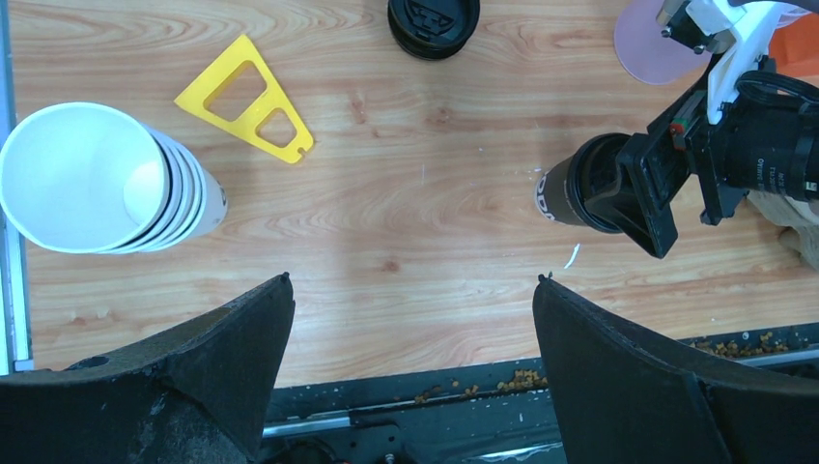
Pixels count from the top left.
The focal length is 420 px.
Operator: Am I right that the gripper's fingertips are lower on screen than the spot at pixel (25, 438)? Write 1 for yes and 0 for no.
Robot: 0
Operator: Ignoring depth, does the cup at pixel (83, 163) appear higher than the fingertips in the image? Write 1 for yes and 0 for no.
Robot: 1
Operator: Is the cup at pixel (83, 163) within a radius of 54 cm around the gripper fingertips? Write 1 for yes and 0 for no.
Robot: 1
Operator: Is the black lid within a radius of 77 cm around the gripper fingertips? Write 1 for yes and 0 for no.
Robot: 1
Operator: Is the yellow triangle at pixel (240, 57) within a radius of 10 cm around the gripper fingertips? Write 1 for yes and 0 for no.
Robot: 0
